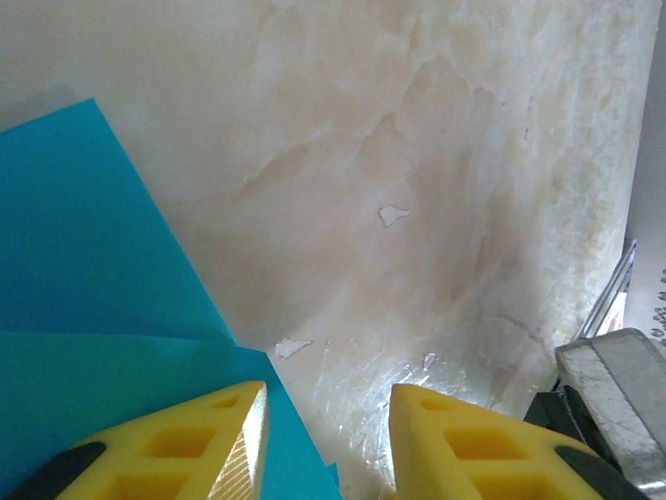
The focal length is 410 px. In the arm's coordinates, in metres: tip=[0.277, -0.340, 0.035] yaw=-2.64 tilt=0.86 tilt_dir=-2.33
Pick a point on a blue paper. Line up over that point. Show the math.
Blue paper: at (84, 271)
Going straight down, the gripper lands at: (273, 373)
Offset right in the picture: about -0.042 m
Offset up in the picture: about 0.037 m
Picture right, in the arm's axes = (cos(yaw), sin(yaw)) = (cos(-2.64), sin(-2.64)) = (-0.877, -0.481)
Picture up, in the arm's axes = (-sin(yaw), cos(yaw)) = (0.481, -0.877)
Move = offset right * picture right + offset up * picture up = -0.042 * (-0.877, -0.481) + 0.037 * (0.481, -0.877) = (0.055, -0.012) m
Target = tip + move = (0.277, -0.340) + (0.055, -0.012) = (0.332, -0.352) m
Distance to move = sqrt(0.055^2 + (-0.012)^2) = 0.056 m
Lined up already (within 0.02 m)? 0.056 >= 0.02, so no
